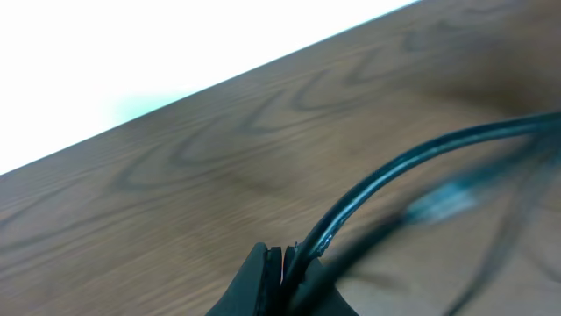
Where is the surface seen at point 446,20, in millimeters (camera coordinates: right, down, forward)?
(316, -265, 543)

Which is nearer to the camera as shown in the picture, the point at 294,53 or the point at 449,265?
the point at 449,265

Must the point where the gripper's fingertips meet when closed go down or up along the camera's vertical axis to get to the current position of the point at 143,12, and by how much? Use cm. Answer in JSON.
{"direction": "up", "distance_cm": 20.5}

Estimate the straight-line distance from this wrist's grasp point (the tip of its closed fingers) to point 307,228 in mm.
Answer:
290

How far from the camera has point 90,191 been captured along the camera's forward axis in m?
0.403

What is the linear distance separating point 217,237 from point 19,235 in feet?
0.877

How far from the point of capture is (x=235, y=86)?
48.1cm

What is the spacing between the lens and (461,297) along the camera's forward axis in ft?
1.071

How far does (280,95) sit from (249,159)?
12.5cm

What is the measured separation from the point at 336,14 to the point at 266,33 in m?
0.134

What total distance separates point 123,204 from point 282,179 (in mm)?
225

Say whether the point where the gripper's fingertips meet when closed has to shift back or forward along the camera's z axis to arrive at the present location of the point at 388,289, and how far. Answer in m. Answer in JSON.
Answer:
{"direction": "forward", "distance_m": 0.237}

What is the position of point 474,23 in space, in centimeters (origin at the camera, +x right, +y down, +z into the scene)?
(36.8, -25.8, 53.9)

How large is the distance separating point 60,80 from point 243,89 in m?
0.246

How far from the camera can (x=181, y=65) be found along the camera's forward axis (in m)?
0.418

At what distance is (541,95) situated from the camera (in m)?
0.464

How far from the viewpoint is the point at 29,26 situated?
0.951 ft

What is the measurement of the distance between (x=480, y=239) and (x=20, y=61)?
573 millimetres

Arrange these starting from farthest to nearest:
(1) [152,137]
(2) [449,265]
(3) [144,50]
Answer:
(1) [152,137], (3) [144,50], (2) [449,265]

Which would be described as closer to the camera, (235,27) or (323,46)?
(235,27)

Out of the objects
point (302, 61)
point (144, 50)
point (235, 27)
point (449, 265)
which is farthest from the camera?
point (302, 61)

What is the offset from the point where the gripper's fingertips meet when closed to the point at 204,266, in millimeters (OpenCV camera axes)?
(-97, 102, 262)

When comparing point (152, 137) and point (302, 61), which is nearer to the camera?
point (152, 137)

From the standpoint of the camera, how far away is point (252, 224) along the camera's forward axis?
38.0 cm

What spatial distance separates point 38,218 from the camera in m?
0.388

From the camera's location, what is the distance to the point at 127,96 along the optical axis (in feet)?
1.364

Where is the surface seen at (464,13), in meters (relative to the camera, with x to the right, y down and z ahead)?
(0.355, -0.282, 0.551)
